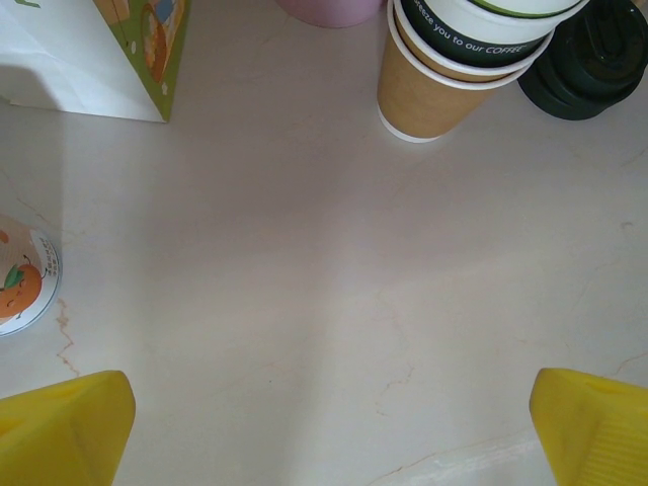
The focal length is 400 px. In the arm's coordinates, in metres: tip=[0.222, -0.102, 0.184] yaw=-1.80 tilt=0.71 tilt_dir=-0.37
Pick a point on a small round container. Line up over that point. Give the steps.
Small round container: at (30, 263)
Where the gripper would land: (300, 362)
Error right in the picture ≈ -0.156 m
Error up in the picture ≈ 0.057 m
Picture right, in the arm's axes = (cos(yaw), sin(yaw)) = (cos(-1.80), sin(-1.80)) = (-0.227, -0.974)
Picture up, in the arm's axes = (-sin(yaw), cos(yaw)) = (0.974, -0.227)
Move = error right * picture right + error up * picture up = -0.156 * (-0.227, -0.974) + 0.057 * (0.974, -0.227) = (0.091, 0.139) m
New position = tip + move = (0.222, -0.102) + (0.091, 0.139) = (0.313, 0.037) m
Length of the move = sqrt(0.091^2 + 0.139^2) = 0.166 m
Lined up to begin with (within 0.02 m)? 0.166 >= 0.02, so no
